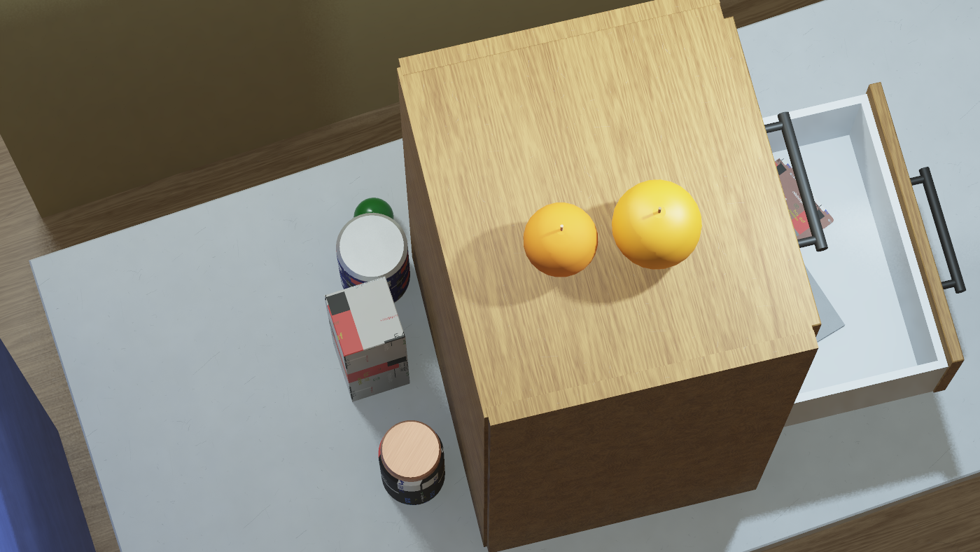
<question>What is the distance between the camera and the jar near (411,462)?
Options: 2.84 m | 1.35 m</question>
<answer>2.84 m</answer>
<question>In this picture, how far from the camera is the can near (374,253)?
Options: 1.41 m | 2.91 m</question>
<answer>2.91 m</answer>
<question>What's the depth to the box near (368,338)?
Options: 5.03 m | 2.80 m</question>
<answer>2.80 m</answer>
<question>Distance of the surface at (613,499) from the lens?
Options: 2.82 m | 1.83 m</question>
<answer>2.82 m</answer>
